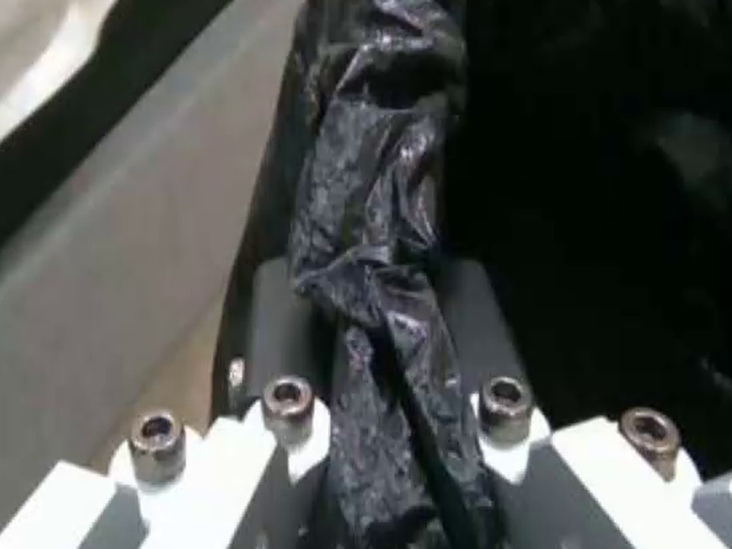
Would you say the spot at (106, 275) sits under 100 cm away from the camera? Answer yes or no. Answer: yes
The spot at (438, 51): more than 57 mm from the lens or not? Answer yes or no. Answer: yes
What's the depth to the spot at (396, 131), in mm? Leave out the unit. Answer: 114
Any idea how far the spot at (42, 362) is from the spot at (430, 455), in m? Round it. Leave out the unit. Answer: 0.40
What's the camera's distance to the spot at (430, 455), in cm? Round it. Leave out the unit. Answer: 10
